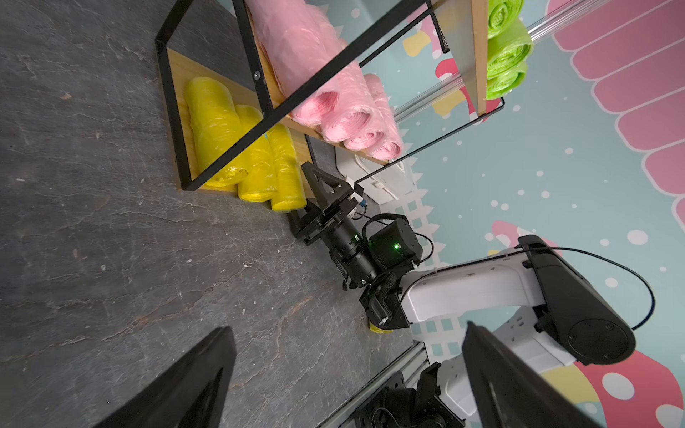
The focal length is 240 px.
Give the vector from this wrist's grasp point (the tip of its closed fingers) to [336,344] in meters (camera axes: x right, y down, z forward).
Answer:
(-0.015, 0.171, 0.318)

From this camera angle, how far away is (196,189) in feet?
0.93

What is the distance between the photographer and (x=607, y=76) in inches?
23.51

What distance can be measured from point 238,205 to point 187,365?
295mm

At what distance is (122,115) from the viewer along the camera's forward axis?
263 mm

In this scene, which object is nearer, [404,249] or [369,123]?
[369,123]

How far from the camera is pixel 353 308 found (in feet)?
1.61

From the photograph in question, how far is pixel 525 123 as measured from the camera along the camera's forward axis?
67.9cm

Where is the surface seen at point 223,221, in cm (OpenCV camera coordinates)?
(-16.3, 1.7, 32.0)

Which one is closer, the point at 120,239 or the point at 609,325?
the point at 120,239

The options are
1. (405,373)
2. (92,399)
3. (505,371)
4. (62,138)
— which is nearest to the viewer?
(505,371)

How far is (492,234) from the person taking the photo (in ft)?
2.20

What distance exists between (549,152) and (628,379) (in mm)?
494

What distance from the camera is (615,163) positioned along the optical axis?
55.8 cm

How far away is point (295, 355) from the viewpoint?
1.114ft

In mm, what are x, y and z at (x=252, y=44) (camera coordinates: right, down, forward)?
(-82, -135, 210)

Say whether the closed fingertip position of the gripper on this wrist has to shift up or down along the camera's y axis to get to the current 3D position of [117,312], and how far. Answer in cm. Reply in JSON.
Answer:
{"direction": "down", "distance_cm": 3.5}

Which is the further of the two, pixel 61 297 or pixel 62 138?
pixel 62 138

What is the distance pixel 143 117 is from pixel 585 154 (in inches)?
35.09

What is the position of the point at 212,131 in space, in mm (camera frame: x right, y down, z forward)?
(-162, -87, 291)

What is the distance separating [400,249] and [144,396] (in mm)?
307

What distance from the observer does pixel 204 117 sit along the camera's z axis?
0.29 meters

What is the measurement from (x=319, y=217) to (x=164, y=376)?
11.99 inches

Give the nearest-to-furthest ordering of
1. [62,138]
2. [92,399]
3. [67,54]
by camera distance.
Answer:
[92,399] → [62,138] → [67,54]

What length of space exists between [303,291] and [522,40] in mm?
412

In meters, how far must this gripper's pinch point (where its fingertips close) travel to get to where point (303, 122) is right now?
0.19

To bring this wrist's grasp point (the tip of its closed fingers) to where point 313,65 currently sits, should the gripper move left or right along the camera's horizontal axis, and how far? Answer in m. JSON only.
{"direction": "left", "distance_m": 0.026}
